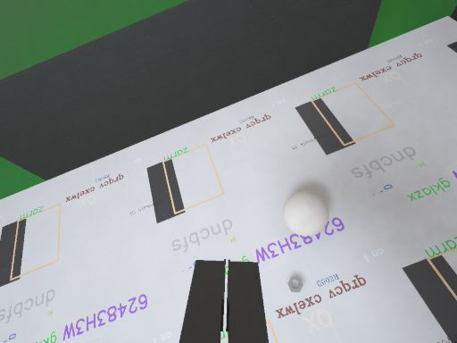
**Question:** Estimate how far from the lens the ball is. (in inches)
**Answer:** 13.6

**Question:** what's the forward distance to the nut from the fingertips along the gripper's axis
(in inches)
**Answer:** 7.7

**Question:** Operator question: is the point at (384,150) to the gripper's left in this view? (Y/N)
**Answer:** N

